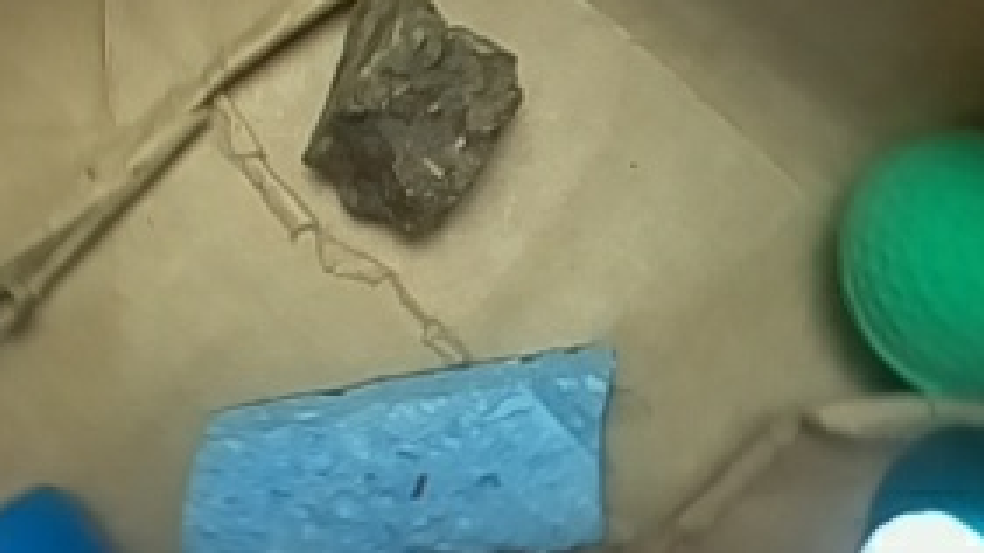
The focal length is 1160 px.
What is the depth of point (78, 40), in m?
0.209
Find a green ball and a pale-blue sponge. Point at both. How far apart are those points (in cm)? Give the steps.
Green ball: pixel (968, 264), depth: about 16.2 cm
Pale-blue sponge: pixel (400, 474), depth: about 17.6 cm
Gap in the image plane: about 8.7 cm
Depth gap = 17.6 - 16.2 = 1.4 cm
Straight-line distance = sqrt(gap in the image plane^2 + depth gap^2) = sqrt(8.7^2 + 1.4^2) = 8.8 cm
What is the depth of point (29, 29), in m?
0.210
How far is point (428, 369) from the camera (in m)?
0.200
